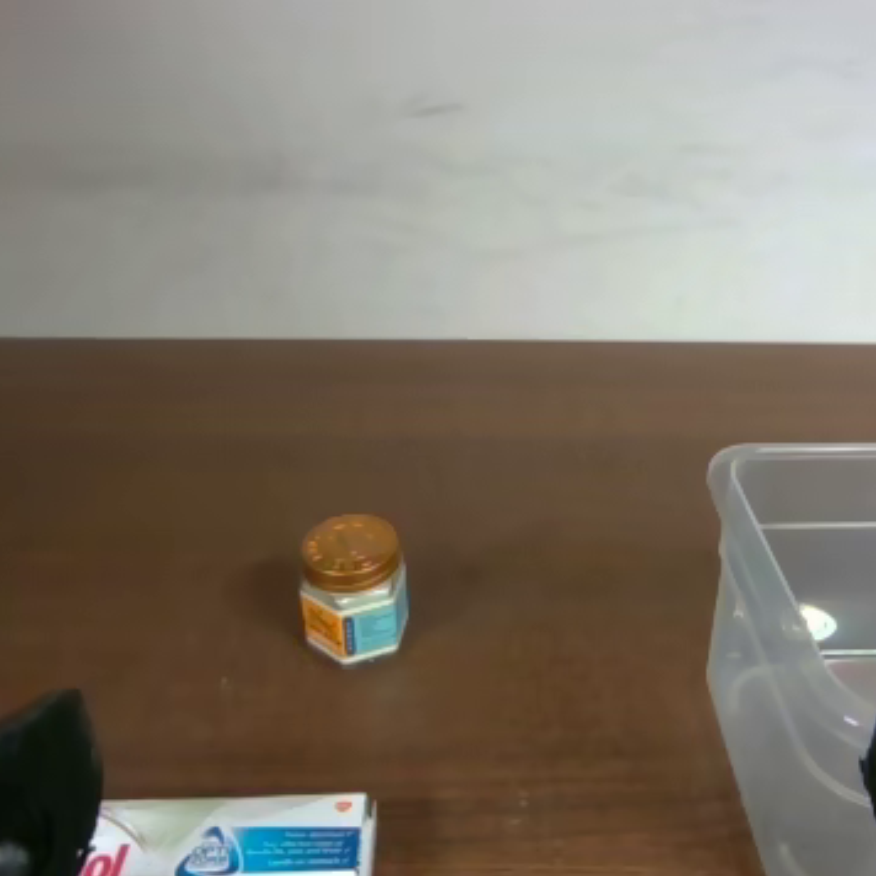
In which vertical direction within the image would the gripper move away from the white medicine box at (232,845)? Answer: Up
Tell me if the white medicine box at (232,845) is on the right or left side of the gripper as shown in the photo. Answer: Left
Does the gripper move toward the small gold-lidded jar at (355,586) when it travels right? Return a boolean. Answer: False
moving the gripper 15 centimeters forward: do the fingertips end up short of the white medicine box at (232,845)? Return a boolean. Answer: False
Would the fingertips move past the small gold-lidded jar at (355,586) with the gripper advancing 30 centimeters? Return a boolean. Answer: True
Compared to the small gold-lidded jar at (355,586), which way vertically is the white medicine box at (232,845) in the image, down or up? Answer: Down
